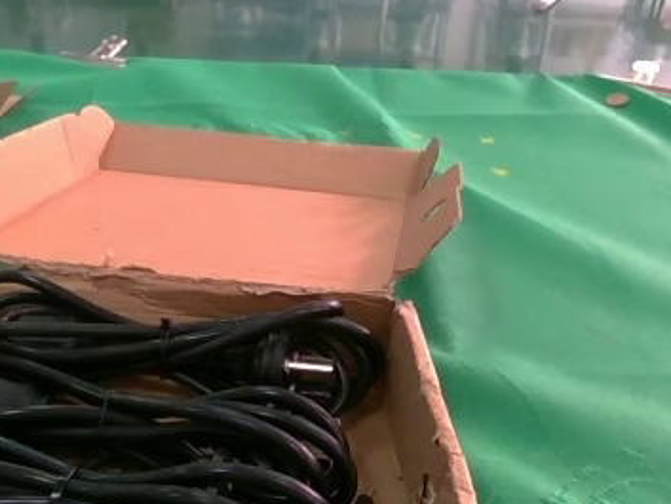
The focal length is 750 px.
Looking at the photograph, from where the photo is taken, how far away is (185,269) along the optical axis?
1.324 ft

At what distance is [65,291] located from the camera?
350 millimetres

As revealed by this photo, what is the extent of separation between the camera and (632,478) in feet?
1.038

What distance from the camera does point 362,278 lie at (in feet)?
1.347

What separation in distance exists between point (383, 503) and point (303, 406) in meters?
0.051

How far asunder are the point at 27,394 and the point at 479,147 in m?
0.392

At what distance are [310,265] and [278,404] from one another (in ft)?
0.445

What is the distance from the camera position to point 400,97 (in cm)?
66.2

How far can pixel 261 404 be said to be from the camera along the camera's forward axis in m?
0.300

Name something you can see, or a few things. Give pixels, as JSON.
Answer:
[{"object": "cords", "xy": [137, 428]}]

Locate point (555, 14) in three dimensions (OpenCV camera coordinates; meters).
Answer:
(0.918, -1.000, 3.222)

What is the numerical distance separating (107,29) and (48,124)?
9.402 feet

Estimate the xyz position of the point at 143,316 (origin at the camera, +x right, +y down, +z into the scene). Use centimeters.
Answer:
(-9.5, 3.2, 35.9)

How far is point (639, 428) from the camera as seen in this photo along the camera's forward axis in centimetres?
34.2

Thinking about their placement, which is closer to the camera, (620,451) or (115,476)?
(115,476)

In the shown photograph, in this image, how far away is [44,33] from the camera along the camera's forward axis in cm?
304.1

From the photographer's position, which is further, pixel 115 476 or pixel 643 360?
pixel 643 360
